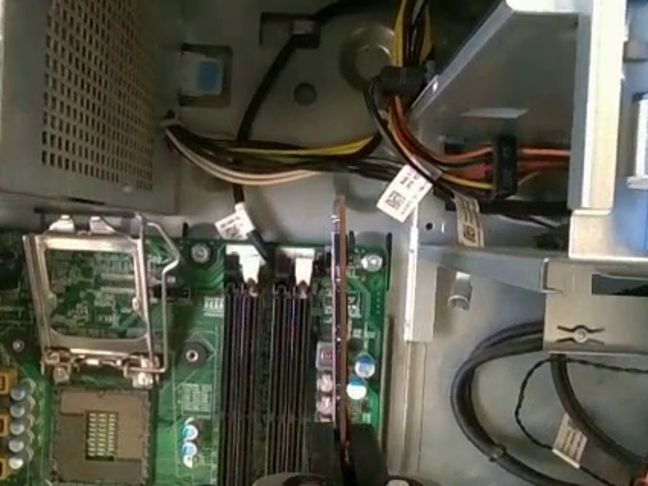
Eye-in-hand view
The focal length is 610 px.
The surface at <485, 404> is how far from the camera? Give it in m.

Approximately 0.270 m

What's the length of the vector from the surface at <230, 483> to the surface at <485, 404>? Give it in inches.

Approximately 4.6 in

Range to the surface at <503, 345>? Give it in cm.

Approximately 26.2 cm

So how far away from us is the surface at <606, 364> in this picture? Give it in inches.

Approximately 8.4 in

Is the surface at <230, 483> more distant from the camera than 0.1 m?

Yep

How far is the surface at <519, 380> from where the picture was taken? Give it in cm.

Approximately 26.8 cm

